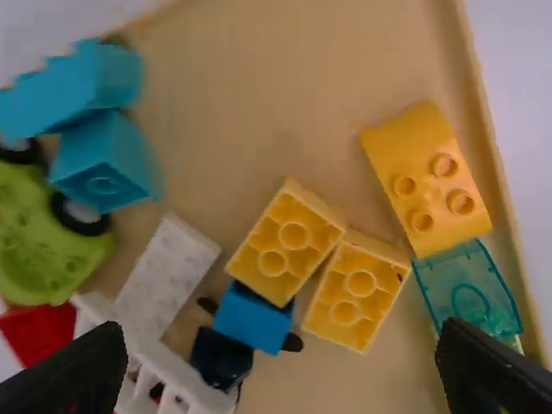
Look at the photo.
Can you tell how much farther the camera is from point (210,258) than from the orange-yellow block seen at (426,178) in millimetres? 40 mm
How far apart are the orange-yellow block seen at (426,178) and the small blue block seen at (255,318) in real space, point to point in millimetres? 94 mm
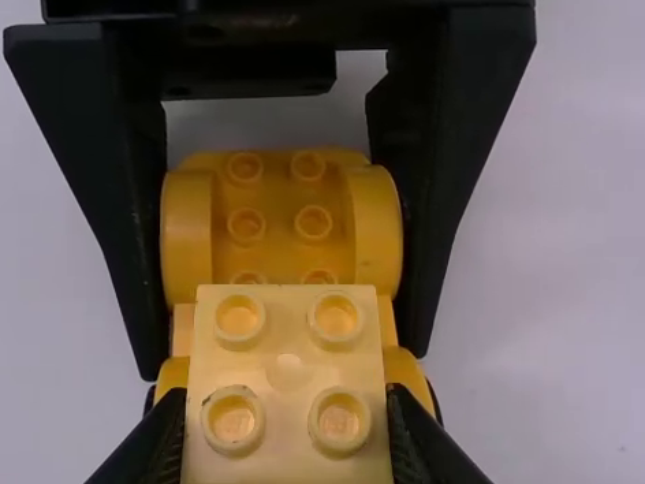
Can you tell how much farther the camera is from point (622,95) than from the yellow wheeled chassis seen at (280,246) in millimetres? 67 mm
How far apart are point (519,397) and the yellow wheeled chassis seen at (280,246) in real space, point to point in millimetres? 74 mm
